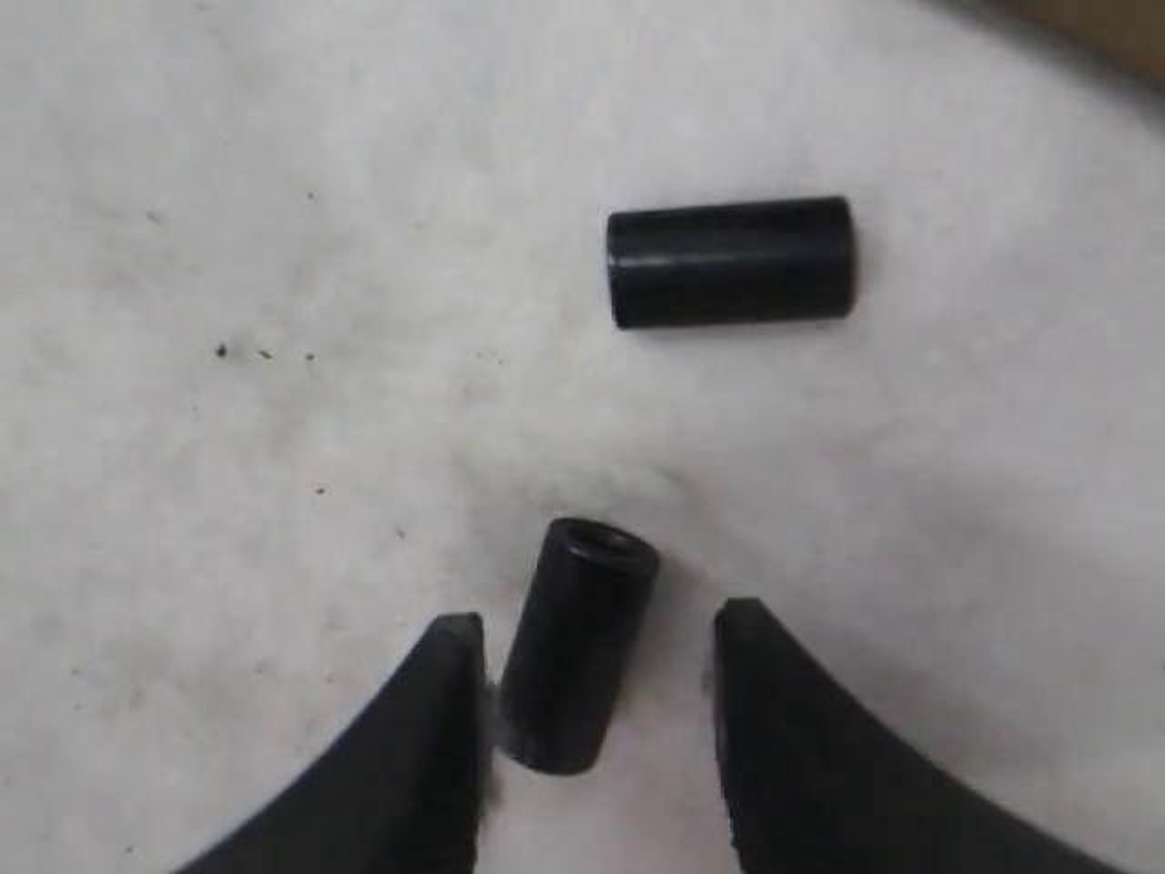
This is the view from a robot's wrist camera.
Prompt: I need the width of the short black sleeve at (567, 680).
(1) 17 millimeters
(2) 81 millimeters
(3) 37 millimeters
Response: 1

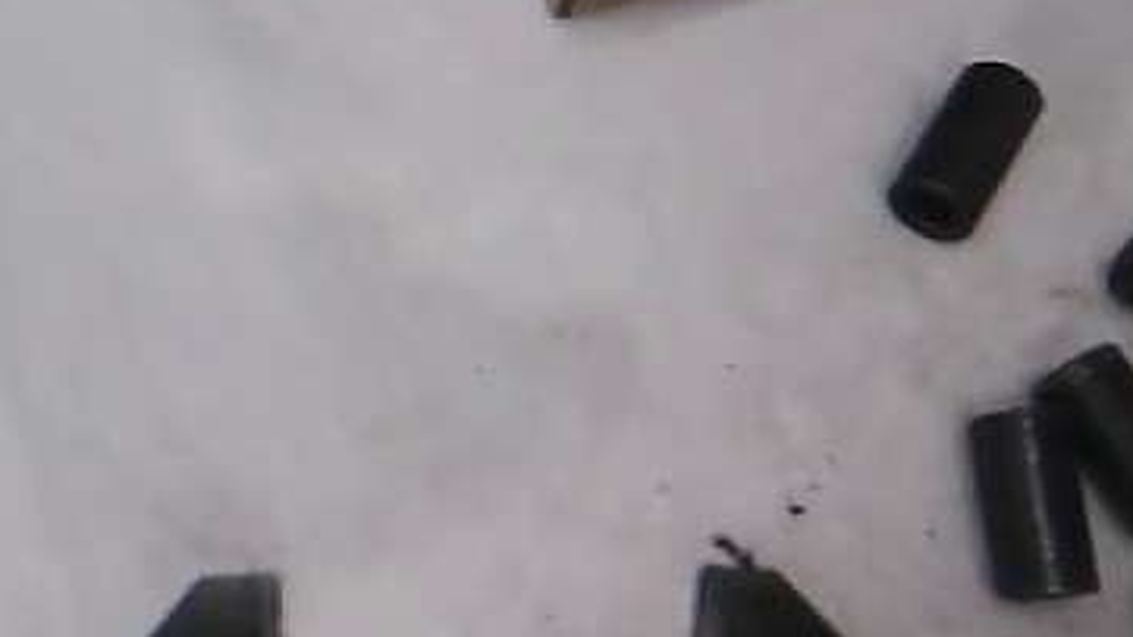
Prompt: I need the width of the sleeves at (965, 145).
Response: 18 millimeters

